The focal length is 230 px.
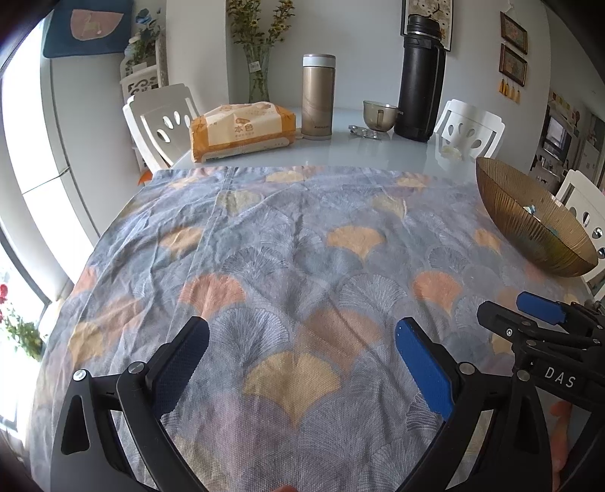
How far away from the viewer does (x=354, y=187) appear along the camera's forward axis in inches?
11.50

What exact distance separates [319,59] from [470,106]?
2.256ft

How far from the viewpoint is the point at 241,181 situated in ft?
0.987

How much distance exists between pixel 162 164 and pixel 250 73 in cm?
54.4

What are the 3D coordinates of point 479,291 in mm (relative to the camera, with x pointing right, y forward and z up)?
(173, 173, -37)

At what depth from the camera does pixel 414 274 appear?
190 millimetres

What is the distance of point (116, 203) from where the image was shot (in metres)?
0.789

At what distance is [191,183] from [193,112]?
0.567 meters

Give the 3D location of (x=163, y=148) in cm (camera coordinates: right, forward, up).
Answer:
(-35.7, 48.7, 27.3)

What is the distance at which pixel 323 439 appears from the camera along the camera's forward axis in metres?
0.099

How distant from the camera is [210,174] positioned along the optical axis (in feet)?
1.048

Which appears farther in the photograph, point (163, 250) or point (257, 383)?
point (163, 250)

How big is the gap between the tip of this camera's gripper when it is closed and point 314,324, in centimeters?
3.0

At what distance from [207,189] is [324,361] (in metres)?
0.257

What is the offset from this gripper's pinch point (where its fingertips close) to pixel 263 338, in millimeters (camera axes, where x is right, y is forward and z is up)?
(-24, 15, -22)

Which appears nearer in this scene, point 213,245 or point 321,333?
point 321,333

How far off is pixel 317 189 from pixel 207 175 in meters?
0.168

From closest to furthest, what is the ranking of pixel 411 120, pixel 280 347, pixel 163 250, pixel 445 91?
pixel 280 347 < pixel 163 250 < pixel 411 120 < pixel 445 91

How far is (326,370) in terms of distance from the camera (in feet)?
0.430

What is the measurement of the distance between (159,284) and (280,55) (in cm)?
96.7

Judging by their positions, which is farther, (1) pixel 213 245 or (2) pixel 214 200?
(2) pixel 214 200

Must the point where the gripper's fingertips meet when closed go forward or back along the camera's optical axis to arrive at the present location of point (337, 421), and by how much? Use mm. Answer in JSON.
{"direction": "back", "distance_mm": 23}

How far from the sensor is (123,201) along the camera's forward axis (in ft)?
2.731

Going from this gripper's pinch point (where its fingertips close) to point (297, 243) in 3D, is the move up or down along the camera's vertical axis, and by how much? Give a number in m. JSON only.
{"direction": "up", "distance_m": 0.044}

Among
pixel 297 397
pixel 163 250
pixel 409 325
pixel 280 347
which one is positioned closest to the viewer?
pixel 409 325

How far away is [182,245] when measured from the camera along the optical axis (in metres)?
0.209

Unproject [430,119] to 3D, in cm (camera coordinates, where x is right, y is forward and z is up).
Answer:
(35.3, 47.9, 36.2)
